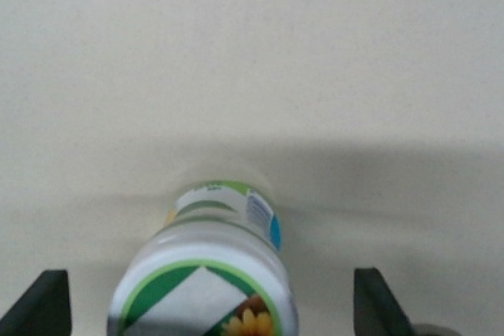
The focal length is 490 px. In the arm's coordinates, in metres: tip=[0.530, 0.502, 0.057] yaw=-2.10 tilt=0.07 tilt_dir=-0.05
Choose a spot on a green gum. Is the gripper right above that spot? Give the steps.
Green gum: pixel (205, 320)
Going straight down, the gripper lands at: (214, 272)
Error right in the picture ≈ 0.000 m
Error up in the picture ≈ -0.004 m
Picture right, in the arm's axes = (cos(yaw), sin(yaw)) = (cos(-2.10), sin(-2.10)) = (-0.505, -0.863)
Picture up, in the arm's axes = (-sin(yaw), cos(yaw)) = (0.863, -0.505)
Move = error right × picture right + error up × picture up = 0.000 × (-0.505, -0.863) + (-0.004) × (0.863, -0.505) = (-0.003, 0.002) m
Goal = tip + move = (0.530, 0.502) + (-0.003, 0.002) = (0.527, 0.504) m
Distance to move = √((-0.003)² + 0.002²) = 0.004 m
Lined up (within 0.02 m)? 0.004 < 0.02, so yes
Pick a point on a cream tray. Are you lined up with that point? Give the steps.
Cream tray: pixel (402, 56)
Going straight down, the gripper lands at: (214, 272)
Error right in the picture ≈ 0.077 m
Error up in the picture ≈ 0.070 m
Picture right, in the arm's axes = (cos(yaw), sin(yaw)) = (cos(-2.10), sin(-2.10)) = (-0.505, -0.863)
Picture up, in the arm's axes = (-sin(yaw), cos(yaw)) = (0.863, -0.505)
Move = error right × picture right + error up × picture up = 0.077 × (-0.505, -0.863) + 0.070 × (0.863, -0.505) = (0.022, -0.102) m
Goal = tip + move = (0.530, 0.502) + (0.022, -0.102) = (0.552, 0.400) m
Distance to move = √(0.022² + (-0.102)²) = 0.104 m
Lined up (within 0.02 m)? 0.104 ≥ 0.02, so no
